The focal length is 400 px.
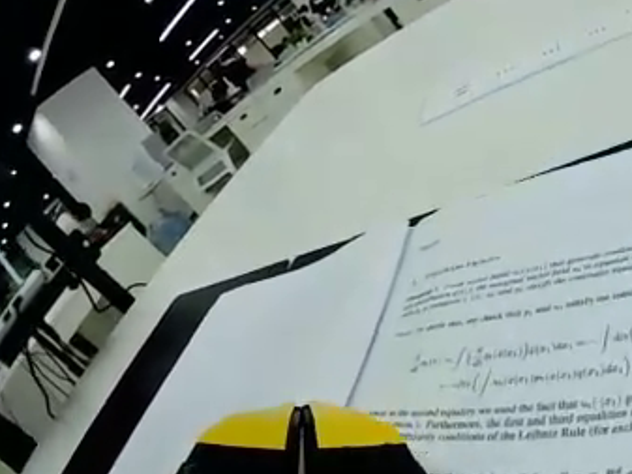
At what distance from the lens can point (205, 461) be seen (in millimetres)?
74

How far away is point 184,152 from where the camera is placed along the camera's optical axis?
3153mm

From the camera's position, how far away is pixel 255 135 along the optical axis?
8.948 ft

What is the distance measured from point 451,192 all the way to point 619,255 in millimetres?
116

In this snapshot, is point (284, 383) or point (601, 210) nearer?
point (601, 210)

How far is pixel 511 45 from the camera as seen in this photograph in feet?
0.992

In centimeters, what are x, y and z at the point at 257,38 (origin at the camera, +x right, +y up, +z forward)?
(-77.4, 274.8, 495.0)

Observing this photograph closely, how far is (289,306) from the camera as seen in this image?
21.9 cm

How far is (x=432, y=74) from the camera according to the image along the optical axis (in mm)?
390

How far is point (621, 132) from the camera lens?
138 millimetres

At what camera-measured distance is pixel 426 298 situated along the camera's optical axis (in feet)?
0.475

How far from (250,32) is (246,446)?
5.786m

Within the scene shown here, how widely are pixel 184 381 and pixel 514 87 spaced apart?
30.3cm

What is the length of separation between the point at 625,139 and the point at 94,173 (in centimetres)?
463.5

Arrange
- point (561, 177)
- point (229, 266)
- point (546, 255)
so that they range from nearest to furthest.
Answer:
1. point (546, 255)
2. point (561, 177)
3. point (229, 266)

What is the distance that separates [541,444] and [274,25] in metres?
5.827

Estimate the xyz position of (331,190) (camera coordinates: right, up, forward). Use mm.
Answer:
(13, 39, 330)

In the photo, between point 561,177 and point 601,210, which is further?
point 561,177

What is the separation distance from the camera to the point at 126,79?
4733mm

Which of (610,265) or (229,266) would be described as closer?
(610,265)

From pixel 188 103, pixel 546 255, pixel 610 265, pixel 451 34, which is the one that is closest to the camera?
pixel 610 265

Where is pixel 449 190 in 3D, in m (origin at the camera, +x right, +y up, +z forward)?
(0.073, 0.025, 0.208)

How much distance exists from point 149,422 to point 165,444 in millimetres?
45
